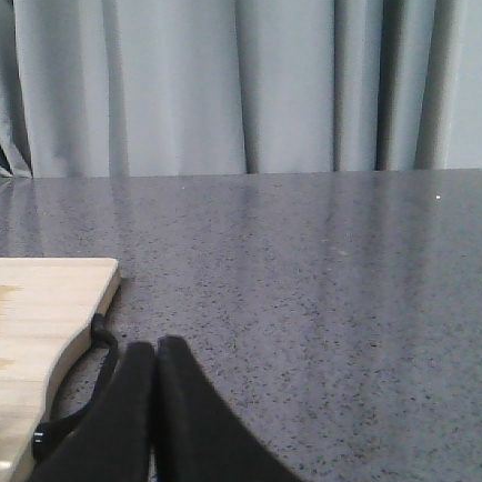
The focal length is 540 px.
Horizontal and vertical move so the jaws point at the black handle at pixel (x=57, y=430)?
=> left by 0.046 m; down by 0.098 m
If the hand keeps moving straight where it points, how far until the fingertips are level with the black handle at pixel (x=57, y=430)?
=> 0.099 m
